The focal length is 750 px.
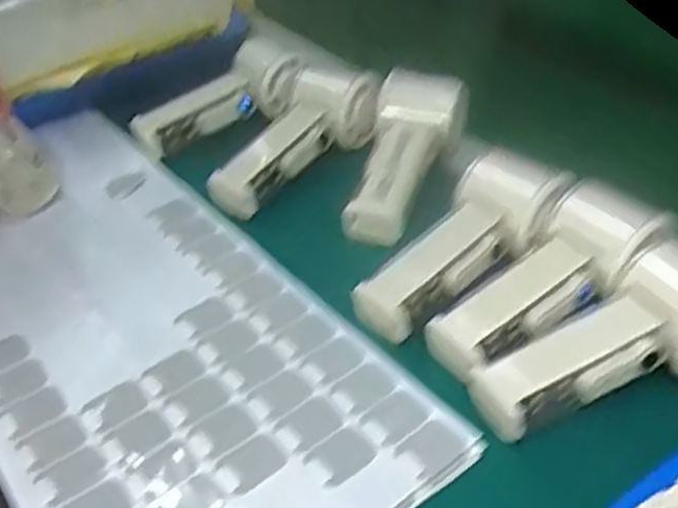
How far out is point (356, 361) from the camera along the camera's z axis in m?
0.428

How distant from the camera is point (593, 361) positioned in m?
0.387

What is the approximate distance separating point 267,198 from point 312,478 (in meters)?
0.227

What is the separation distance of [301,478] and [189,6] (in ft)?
1.597

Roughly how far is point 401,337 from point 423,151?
0.156m

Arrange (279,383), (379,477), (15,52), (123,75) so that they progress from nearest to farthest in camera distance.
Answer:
(379,477) < (279,383) < (15,52) < (123,75)

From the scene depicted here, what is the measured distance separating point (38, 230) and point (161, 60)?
0.666 feet

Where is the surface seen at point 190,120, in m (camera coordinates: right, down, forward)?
(-0.117, -0.105, 0.589)

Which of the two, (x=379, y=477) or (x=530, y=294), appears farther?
(x=530, y=294)

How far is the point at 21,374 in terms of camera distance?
43.2cm

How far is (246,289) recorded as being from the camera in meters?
0.482

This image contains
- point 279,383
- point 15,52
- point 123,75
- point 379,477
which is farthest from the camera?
point 123,75

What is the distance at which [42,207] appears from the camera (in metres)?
0.546

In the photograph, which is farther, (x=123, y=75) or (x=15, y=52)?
(x=123, y=75)

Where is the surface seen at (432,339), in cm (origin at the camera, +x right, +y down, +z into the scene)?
(5.2, 4.8, 41.8)

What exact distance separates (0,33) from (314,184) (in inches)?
9.41

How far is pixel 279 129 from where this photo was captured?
554 mm

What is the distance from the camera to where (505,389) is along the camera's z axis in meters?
0.382

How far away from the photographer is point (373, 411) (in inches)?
15.91

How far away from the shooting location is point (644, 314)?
0.398 meters

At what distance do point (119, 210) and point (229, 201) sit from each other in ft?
0.268

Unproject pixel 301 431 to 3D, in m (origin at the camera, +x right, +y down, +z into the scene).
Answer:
(-0.020, 0.093, 0.397)
